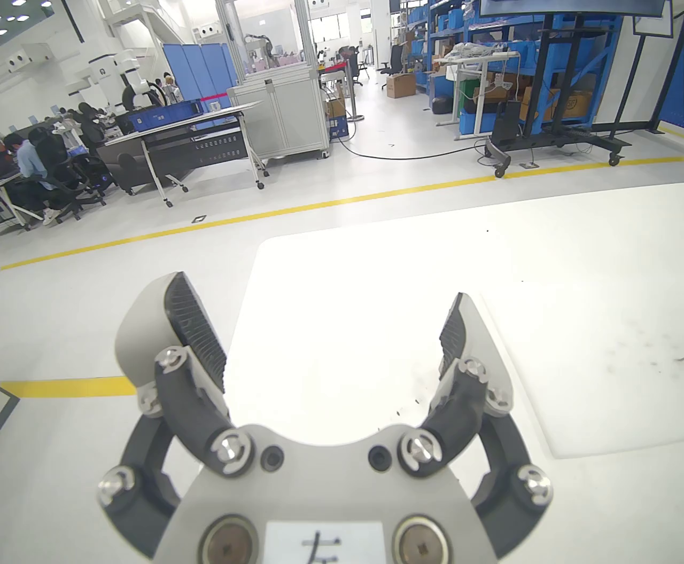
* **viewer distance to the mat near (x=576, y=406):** 23.0 cm
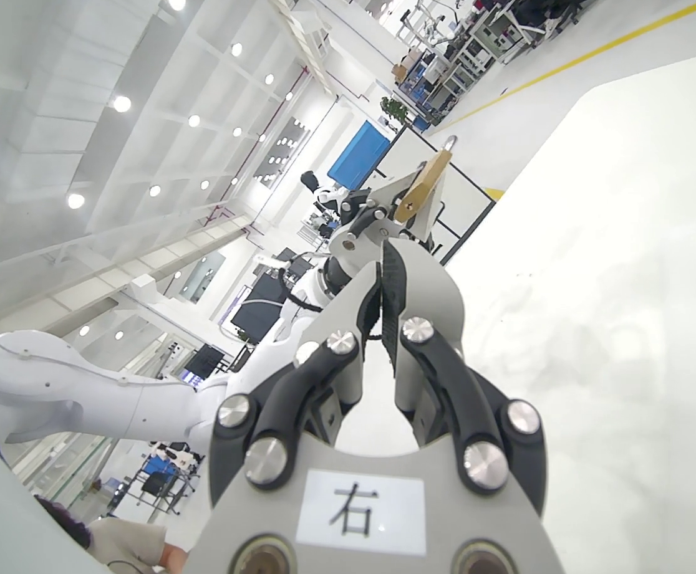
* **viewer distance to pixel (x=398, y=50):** 434.9 cm
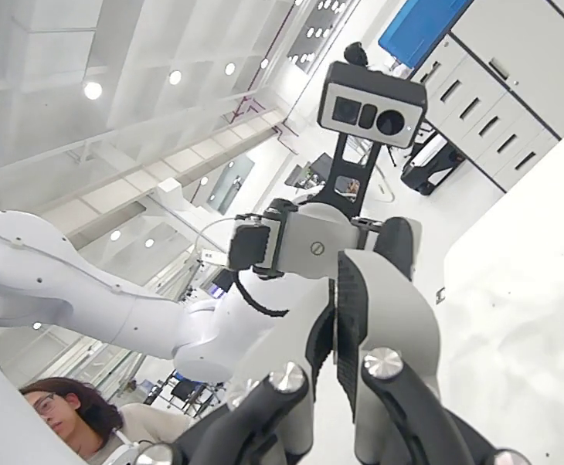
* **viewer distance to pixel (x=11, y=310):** 44.8 cm
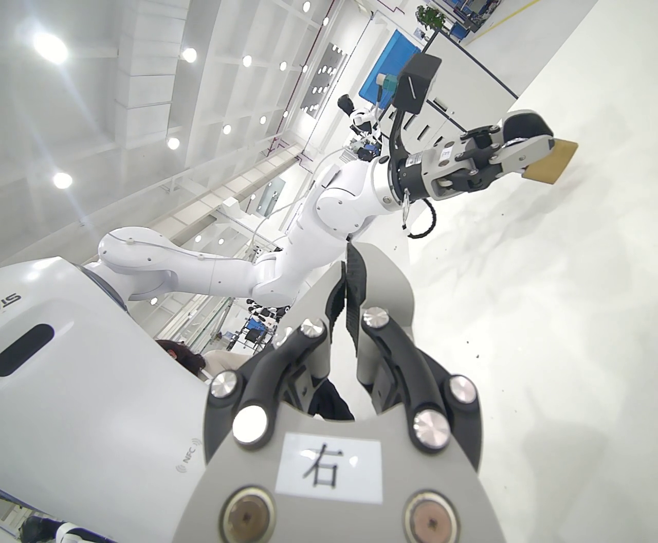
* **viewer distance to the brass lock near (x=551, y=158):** 23.3 cm
